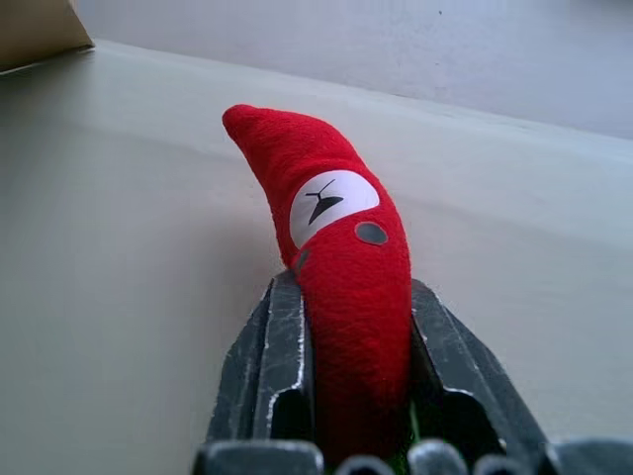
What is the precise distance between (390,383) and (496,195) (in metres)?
0.100

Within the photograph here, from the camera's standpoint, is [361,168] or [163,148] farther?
[163,148]

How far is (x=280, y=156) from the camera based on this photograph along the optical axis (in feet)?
0.344

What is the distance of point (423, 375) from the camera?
61mm

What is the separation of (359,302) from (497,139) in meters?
0.120

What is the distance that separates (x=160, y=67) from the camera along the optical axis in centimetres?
17.1

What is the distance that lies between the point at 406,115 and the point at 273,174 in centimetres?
8.0

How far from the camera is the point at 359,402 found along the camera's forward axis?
6.2 cm

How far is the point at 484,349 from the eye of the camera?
0.062 meters

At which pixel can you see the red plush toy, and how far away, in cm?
(330, 208), 8.3 cm

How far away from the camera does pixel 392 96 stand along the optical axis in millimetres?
165

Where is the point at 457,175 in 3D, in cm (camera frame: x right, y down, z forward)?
(5.4, -2.3, 14.3)

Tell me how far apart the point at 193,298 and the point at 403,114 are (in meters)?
0.109

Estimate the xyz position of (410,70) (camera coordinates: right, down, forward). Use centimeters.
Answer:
(4.6, -7.6, 17.7)

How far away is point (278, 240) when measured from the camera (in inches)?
3.94

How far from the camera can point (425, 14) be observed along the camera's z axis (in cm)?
19.4

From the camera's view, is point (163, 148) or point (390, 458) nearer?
point (390, 458)
